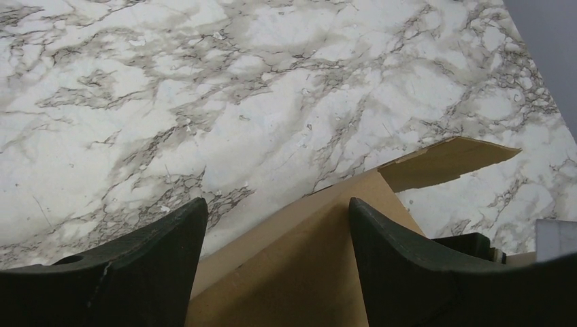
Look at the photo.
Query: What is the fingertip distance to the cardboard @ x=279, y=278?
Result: 3.6 cm.
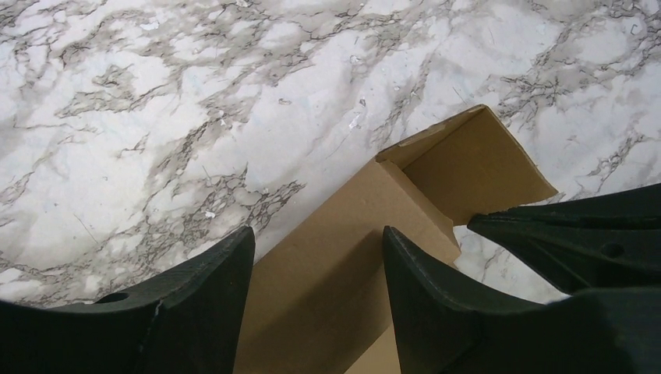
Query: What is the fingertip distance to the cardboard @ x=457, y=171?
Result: 10.2 cm.
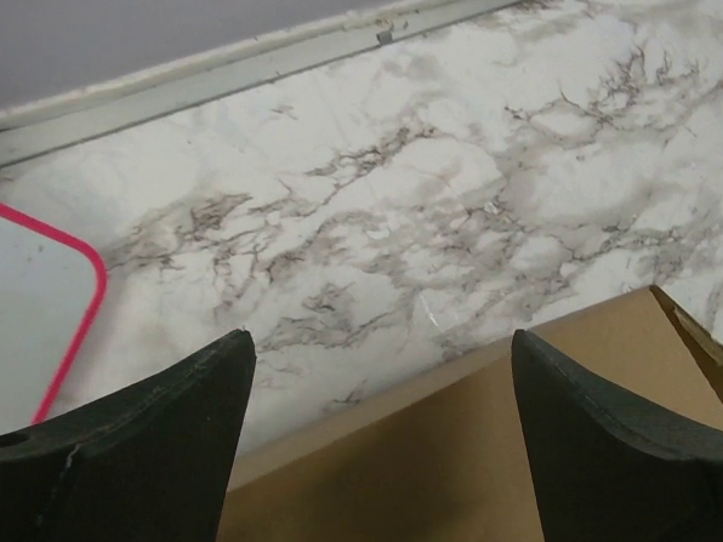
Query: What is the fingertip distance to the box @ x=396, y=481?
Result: 5.4 cm.
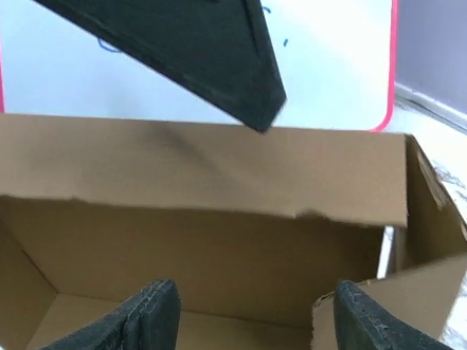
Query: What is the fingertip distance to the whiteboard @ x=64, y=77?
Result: 43.4 cm.
